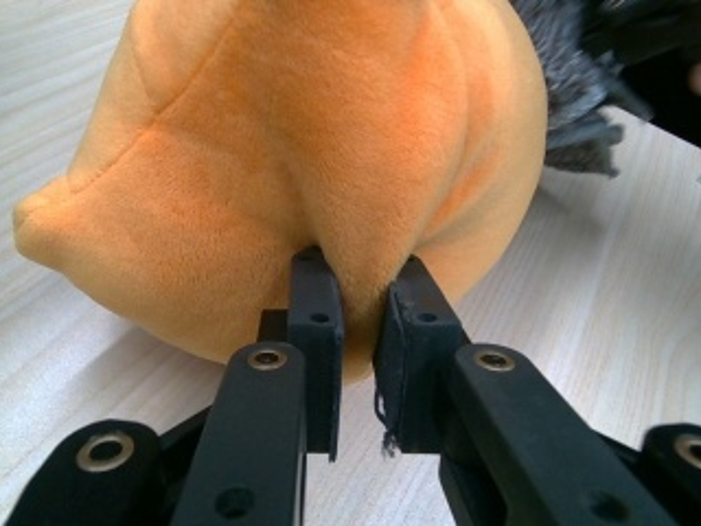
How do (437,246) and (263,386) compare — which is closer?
(263,386)

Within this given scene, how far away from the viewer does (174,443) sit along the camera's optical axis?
0.204 ft

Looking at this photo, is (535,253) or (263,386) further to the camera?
(535,253)

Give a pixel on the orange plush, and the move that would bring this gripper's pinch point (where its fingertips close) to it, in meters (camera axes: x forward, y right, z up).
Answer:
(307,143), offset (-0.009, -0.010, 0.034)

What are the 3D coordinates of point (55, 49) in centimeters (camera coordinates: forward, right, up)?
(22.7, -14.9, 10.8)

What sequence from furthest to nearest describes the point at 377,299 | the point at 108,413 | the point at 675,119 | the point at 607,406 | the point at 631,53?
the point at 675,119, the point at 607,406, the point at 631,53, the point at 108,413, the point at 377,299

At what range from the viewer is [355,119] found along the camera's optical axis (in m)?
0.102

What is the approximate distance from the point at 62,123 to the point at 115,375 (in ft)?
0.406

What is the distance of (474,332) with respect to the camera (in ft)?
0.618

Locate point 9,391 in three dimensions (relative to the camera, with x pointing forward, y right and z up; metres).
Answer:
(0.129, -0.099, -0.037)

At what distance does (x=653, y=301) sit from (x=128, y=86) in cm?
23.2

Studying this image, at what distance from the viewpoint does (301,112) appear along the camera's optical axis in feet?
0.338

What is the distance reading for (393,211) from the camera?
0.091 m

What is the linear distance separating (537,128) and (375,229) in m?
0.056

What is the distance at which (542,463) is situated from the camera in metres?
0.052

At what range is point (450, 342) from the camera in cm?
7.9

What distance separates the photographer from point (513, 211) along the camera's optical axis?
127mm

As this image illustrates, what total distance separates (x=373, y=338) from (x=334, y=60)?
5.9 cm
